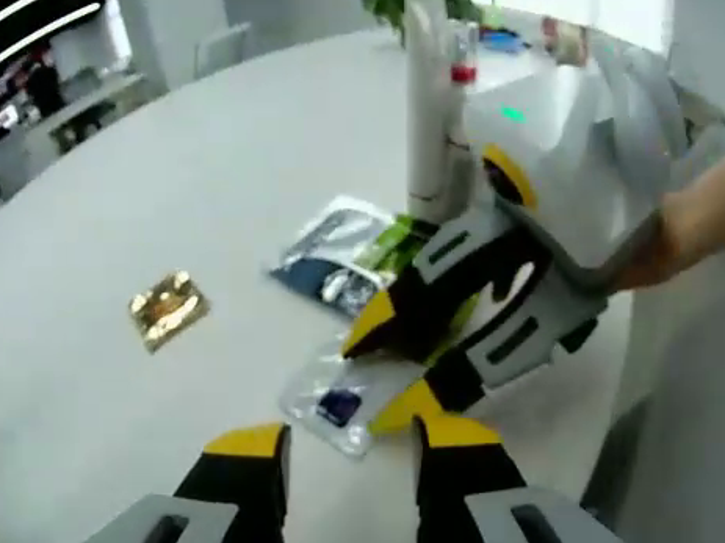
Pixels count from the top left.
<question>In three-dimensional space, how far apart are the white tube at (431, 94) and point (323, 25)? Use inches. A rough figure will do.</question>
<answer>119 inches</answer>
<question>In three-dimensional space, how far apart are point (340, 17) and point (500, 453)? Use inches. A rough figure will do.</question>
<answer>122 inches</answer>
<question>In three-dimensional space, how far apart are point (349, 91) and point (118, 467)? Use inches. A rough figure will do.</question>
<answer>26 inches</answer>
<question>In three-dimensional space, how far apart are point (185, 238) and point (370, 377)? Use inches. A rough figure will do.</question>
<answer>9 inches</answer>
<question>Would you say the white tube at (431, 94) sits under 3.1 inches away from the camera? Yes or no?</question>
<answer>no</answer>
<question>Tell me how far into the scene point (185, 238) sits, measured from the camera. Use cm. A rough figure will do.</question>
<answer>30 centimetres</answer>
